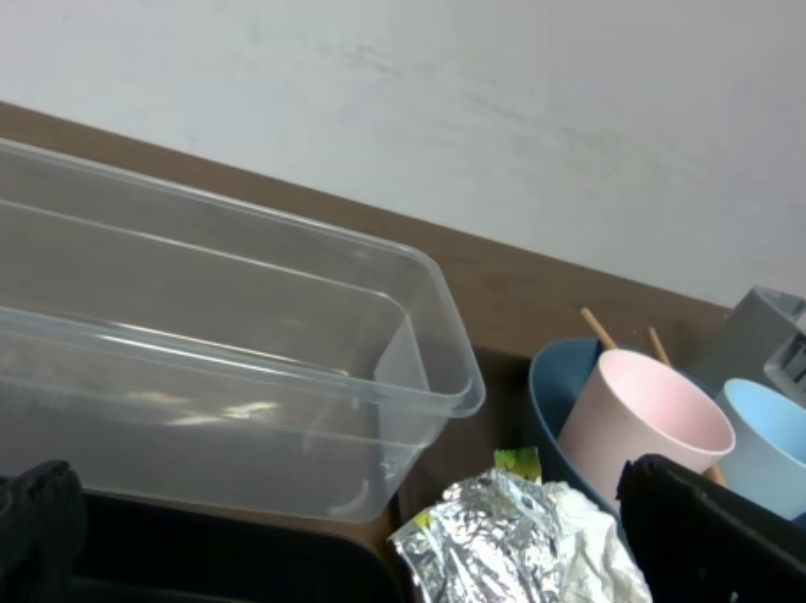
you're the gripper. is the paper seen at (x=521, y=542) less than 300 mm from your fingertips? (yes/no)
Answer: Yes.
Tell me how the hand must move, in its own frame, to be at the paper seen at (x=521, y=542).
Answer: Right: 80 mm, down: 148 mm, forward: 113 mm.
